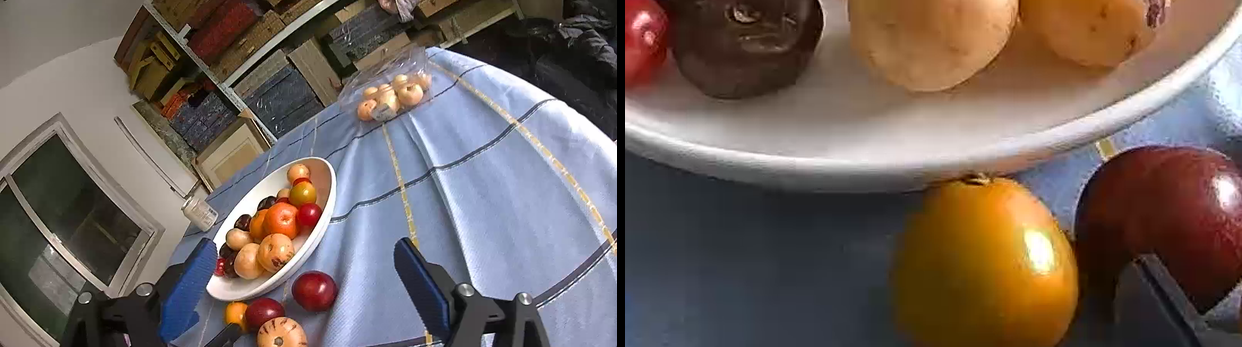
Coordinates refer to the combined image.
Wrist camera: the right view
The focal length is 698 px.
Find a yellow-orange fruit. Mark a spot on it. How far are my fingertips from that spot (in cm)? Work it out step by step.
Where the fingertips would meet: pixel (871, 258), depth ≈ 13.1 cm
Yellow-orange fruit: pixel (983, 276), depth ≈ 12.1 cm
Ahead = object depth − fingertip depth = 12.1 − 13.1 = -1.0 cm
Right of the fingertips ≈ 2.0 cm
Down from the fingertips ≈ 0.1 cm
Distance = √(ahead² + right² + down²) = √((-1.0)² + 2.0² + 0.1²) = 2.2 cm
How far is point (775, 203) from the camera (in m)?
0.177
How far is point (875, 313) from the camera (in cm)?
15.3
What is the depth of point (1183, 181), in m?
0.129
